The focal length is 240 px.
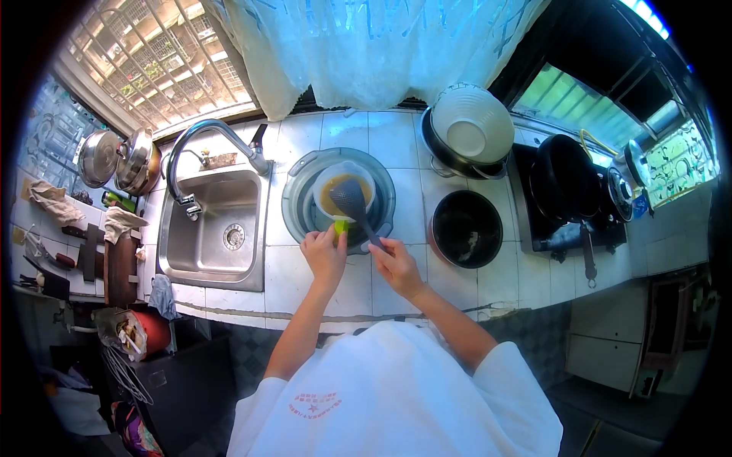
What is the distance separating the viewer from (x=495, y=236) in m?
0.55

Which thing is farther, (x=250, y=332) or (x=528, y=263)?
(x=250, y=332)

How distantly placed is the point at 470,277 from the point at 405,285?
279 mm

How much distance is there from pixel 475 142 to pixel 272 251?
1.926ft

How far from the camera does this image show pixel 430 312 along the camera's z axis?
422 mm

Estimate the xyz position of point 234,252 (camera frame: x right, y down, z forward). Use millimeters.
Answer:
(-538, 70, 820)

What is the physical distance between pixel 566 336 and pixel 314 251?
196.5cm

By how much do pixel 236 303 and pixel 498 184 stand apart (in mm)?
880

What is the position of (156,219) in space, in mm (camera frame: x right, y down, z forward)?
(-823, -60, 623)

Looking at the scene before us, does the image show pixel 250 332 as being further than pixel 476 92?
Yes

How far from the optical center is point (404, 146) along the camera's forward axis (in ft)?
2.21

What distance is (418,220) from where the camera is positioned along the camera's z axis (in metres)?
0.63

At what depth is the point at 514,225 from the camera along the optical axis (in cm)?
63.2

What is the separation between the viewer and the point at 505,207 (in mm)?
646

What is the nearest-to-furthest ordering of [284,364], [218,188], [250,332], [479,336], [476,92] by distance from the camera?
1. [284,364]
2. [479,336]
3. [476,92]
4. [218,188]
5. [250,332]

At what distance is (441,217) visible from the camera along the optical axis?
619mm

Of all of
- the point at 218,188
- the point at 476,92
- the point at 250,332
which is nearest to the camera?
the point at 476,92

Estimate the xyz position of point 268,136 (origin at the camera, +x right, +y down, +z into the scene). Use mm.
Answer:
(-341, -331, 688)

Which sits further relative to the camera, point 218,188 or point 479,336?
point 218,188

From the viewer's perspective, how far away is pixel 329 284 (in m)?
0.43

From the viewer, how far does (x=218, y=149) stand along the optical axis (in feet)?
2.23

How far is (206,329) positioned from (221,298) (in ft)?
2.14

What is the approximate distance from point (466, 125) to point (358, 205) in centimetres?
30.5
